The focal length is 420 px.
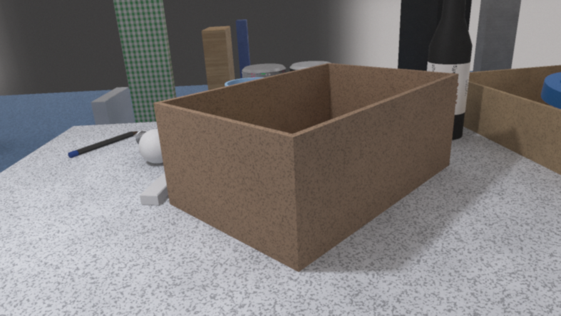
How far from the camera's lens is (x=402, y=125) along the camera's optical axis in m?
0.43

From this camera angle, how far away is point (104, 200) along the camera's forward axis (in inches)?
19.83

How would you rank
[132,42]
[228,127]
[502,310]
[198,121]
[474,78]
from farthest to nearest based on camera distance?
[132,42]
[474,78]
[198,121]
[228,127]
[502,310]

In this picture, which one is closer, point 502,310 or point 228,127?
point 502,310

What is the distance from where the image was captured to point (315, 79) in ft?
2.03

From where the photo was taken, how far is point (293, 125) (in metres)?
0.61

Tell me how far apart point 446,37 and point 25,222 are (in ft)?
1.93

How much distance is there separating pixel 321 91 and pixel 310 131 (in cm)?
32.4

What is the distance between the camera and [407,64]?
1829mm

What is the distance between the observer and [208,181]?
0.41m

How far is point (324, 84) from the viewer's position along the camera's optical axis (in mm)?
636

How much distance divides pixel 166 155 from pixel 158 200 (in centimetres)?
6.1

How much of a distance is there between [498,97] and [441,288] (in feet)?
1.27

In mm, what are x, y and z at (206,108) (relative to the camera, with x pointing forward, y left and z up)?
(487, 86, 58)

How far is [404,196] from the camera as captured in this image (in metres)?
0.47

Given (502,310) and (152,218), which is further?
(152,218)

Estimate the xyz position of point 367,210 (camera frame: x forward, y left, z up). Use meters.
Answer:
(0.417, -0.087, -0.053)
